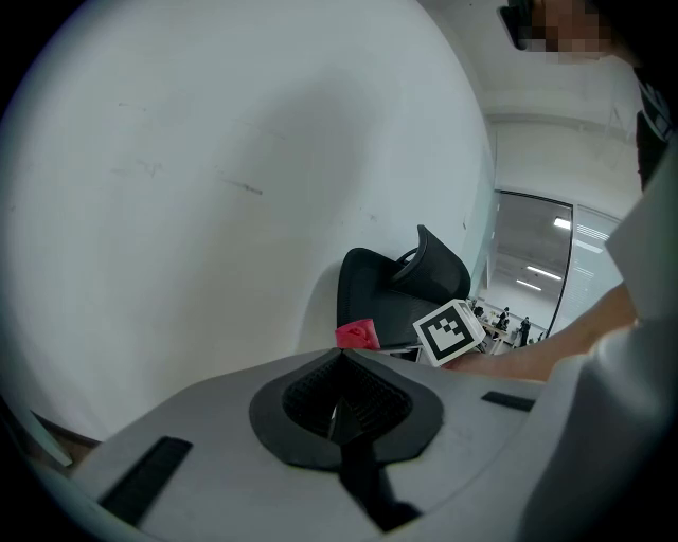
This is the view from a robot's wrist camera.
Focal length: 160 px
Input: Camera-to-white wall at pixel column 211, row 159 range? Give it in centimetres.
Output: 17.0 cm.
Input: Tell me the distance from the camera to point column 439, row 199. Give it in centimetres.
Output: 56.4 cm.
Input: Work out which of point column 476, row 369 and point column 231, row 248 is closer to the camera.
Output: Point column 476, row 369.
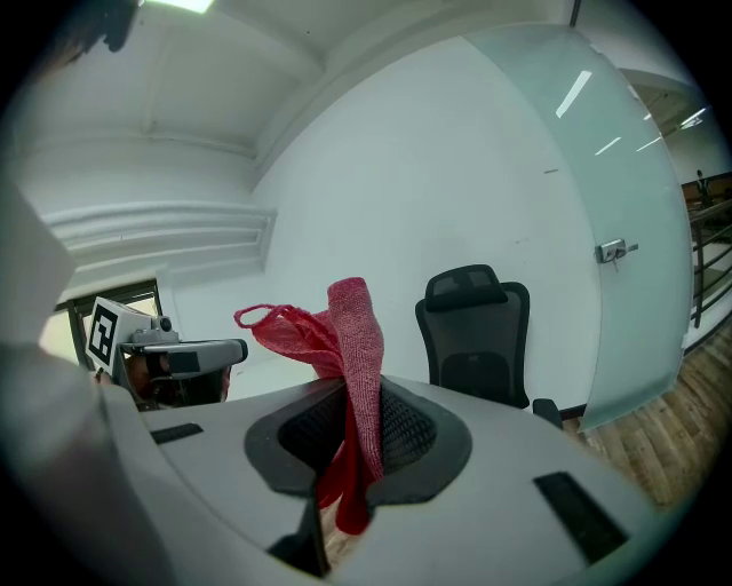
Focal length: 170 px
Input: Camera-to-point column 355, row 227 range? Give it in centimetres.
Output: 106.1 cm.
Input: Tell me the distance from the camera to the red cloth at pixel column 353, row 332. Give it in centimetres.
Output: 9.5 cm.
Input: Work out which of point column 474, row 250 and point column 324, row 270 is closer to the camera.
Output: Point column 474, row 250.
